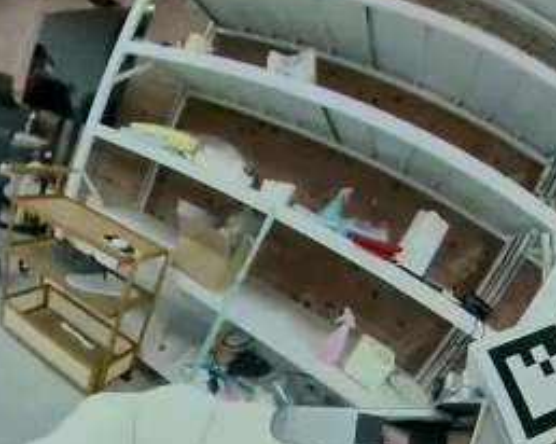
Operator: Tell me which of pixel column 33, row 42 and pixel column 192, row 333 sits nearer to the lens.
Robot: pixel column 192, row 333
Operator: I'm checking: pixel column 520, row 307 further than 2 ft from the camera? (Y/N)
Robot: Y
Operator: From the camera's point of view, how much farther is pixel column 29, row 59 than pixel column 139, row 442?
Robot: about 6.5 ft
